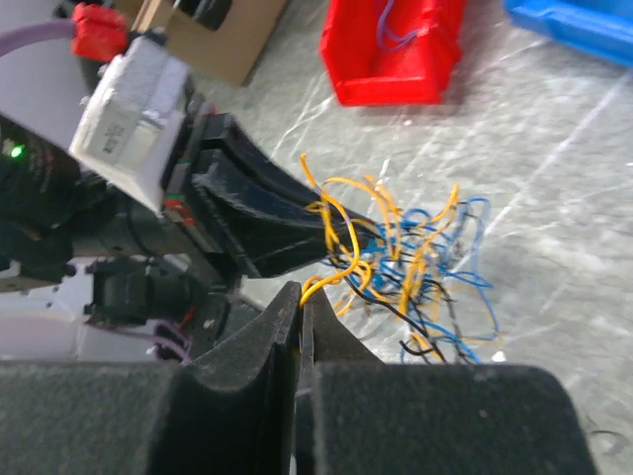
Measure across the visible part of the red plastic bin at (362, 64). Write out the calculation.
True size ≈ 13.8 cm
Opposite edges: (320, 52), (462, 52)
Size in the image = 462 - 320 = 142 px
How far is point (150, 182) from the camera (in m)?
0.200
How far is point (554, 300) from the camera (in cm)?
34.0
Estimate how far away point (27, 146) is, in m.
0.206
